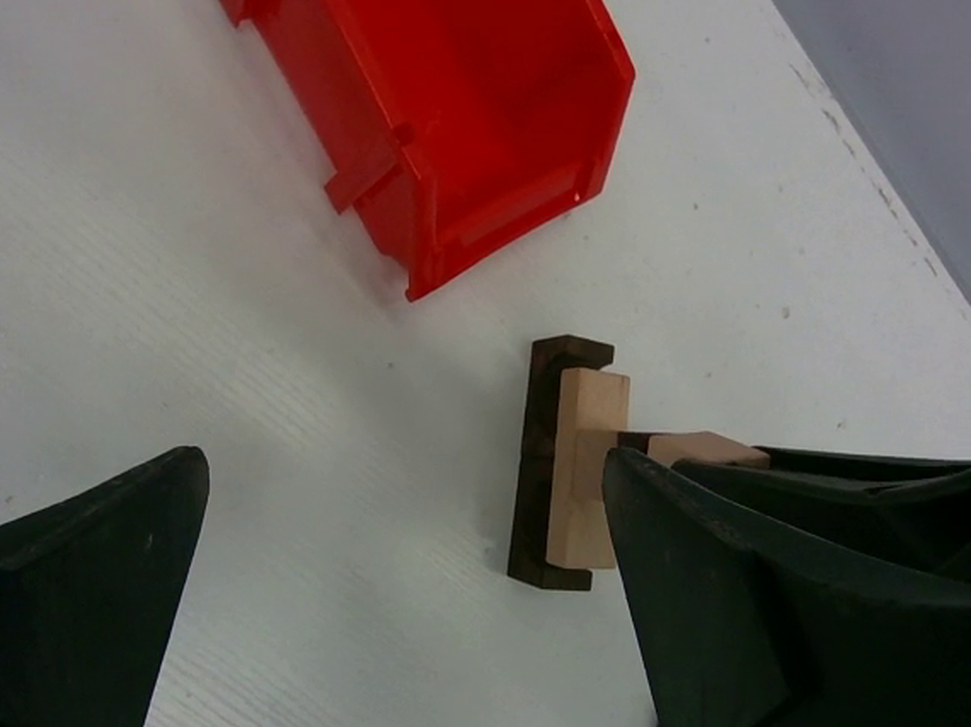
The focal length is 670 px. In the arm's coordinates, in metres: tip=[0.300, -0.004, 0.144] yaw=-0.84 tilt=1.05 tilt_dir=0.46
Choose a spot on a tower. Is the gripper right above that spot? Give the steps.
Tower: at (571, 469)
Where the gripper would land: (264, 487)
Offset right in the image ≈ 0.128 m
Offset up in the image ≈ 0.008 m
Image right, in the arm's axes = (cos(yaw), sin(yaw)) = (cos(-0.84), sin(-0.84)) = (0.667, -0.745)
Image up, in the arm's axes = (-sin(yaw), cos(yaw)) = (0.745, 0.667)
Move = offset right × image right + offset up × image up = 0.128 × (0.667, -0.745) + 0.008 × (0.745, 0.667) = (0.091, -0.090) m
Target = tip + move = (0.300, -0.004) + (0.091, -0.090) = (0.391, -0.094) m
Distance to move = √(0.091² + (-0.090)²) = 0.128 m
Lined up (within 0.02 m)? 0.128 ≥ 0.02, so no
